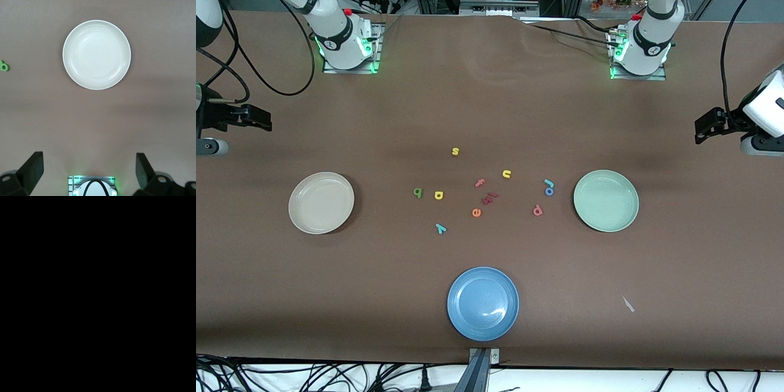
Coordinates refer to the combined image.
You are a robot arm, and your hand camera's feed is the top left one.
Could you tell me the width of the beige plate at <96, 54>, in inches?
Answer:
7.8
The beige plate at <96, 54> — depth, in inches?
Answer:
18.6
